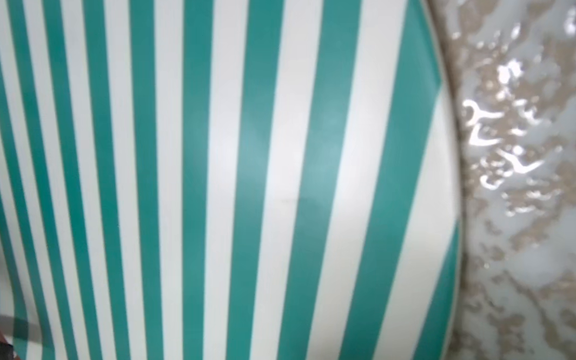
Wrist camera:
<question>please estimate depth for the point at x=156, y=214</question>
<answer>~0.136 metres</answer>
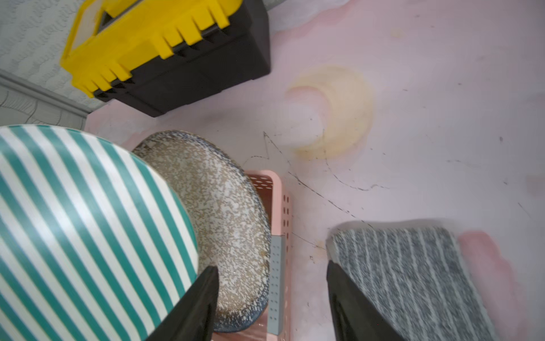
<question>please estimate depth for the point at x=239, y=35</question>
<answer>~0.268 metres</answer>
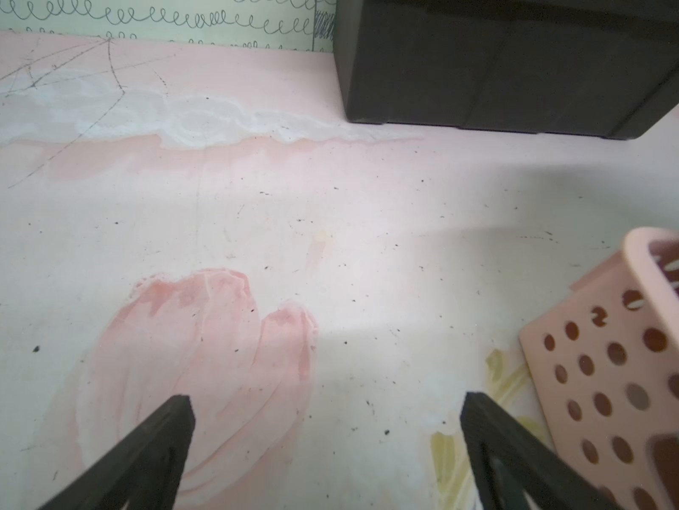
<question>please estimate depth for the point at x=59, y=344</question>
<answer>~0.137 metres</answer>
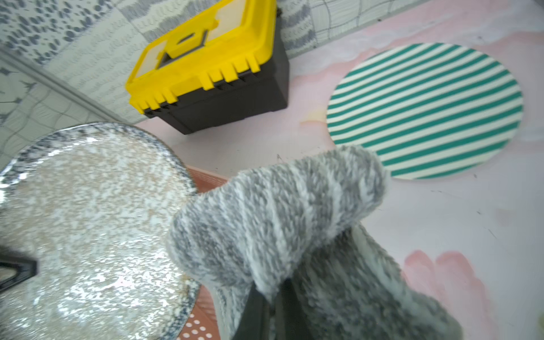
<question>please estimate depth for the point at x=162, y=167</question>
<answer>~0.225 metres</answer>
